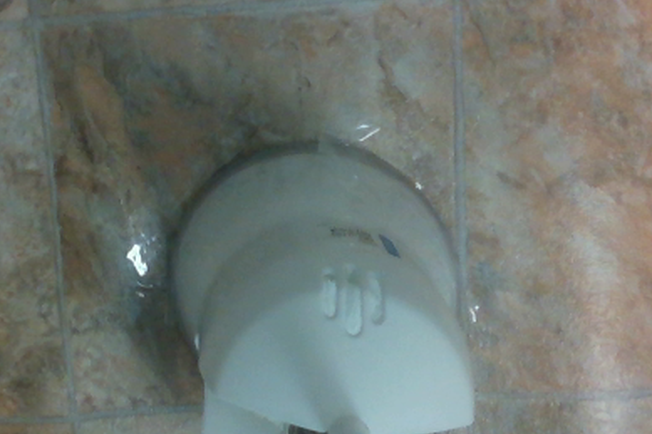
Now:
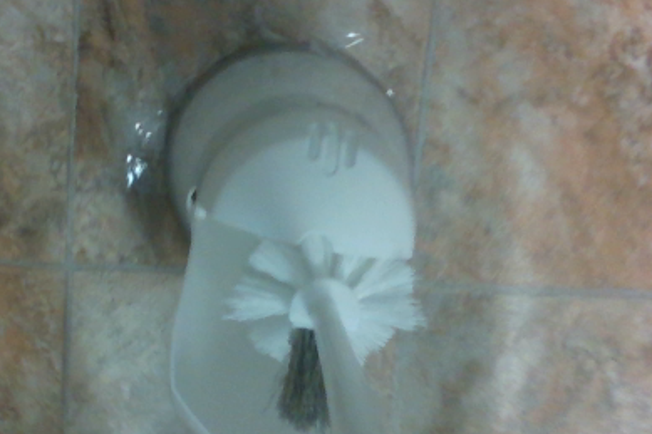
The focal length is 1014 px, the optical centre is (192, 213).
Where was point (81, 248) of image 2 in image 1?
[86, 396]
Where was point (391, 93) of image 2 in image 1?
[420, 186]
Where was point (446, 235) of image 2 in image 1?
[505, 340]
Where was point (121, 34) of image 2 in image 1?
[101, 154]
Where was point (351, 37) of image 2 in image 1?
[364, 129]
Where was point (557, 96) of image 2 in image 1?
[616, 168]
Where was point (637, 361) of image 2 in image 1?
out of view
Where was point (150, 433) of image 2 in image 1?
out of view
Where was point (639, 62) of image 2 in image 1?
out of view
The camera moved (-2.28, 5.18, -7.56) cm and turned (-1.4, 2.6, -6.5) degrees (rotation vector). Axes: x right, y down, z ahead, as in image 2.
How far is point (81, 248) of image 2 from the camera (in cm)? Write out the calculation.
In image 1: (86, 396)
Lens distortion: small
Without the rotation = (86, 396) rotated by (1.4, -2.6, 6.5) degrees = (21, 356)
Shift in y = 356 − 248 = 108 px
Pixels from centre = 356 − 213 = 143 px
Depth = (focal length × move down − pixels from centre × move ahead) ÷ shift = (1014 × 5.18 − 143 × (-7.56)) ÷ 108 = (5252.52 − (-1081.08)) ÷ 108 = 6333.6 ÷ 108 = 58.6 cm
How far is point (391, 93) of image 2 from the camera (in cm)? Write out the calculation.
In image 1: (420, 186)
Lens distortion: small
Without the rotation = (420, 186) rotated by (1.4, -2.6, 6.5) degrees = (375, 185)
Shift in y = 185 − 93 = 92 px
Pixels from centre = 185 − 213 = -28 px
Depth = (focal length × move down − pixels from centre × move ahead) ÷ shift = (1014 × 5.18 − (-28) × (-7.56)) ÷ 92 = (5252.52 − 211.68) ÷ 92 = 5040.84 ÷ 92 = 54.8 cm
